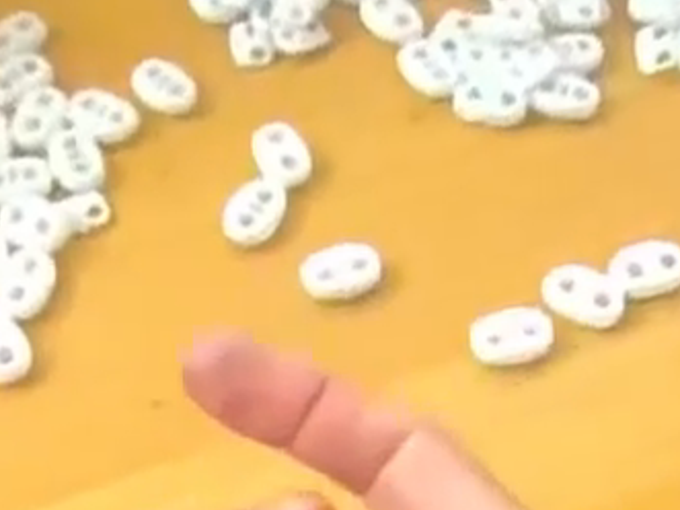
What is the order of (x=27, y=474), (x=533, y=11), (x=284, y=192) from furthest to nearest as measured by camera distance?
(x=533, y=11)
(x=284, y=192)
(x=27, y=474)

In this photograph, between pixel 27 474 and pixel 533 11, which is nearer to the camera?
pixel 27 474

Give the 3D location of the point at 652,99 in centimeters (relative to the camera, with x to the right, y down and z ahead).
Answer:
(9.6, -4.7, 43.7)

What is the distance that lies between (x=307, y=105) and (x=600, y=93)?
3.54 inches

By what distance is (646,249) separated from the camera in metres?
0.400

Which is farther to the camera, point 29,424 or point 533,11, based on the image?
point 533,11

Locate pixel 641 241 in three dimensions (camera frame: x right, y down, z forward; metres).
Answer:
(0.086, -0.004, 0.403)

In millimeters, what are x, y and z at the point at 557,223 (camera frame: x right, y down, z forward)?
(64, -9, 416)

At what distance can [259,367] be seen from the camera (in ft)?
0.877

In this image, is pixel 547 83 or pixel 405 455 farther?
pixel 547 83

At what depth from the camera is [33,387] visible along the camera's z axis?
1.262 ft

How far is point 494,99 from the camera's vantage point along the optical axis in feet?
1.419

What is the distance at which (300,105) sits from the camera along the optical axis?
17.21 inches

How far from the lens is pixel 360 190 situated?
421 mm

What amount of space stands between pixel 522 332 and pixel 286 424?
135mm

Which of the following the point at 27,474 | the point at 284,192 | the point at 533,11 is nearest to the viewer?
the point at 27,474

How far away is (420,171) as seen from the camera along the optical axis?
0.426 m

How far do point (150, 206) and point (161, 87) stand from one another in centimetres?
4.2

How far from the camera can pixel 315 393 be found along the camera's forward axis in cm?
26.7

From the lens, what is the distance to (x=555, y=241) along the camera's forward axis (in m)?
0.412

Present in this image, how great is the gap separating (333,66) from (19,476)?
16.2 cm

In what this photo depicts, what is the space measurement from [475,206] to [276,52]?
3.27 inches

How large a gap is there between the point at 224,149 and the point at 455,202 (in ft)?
0.234
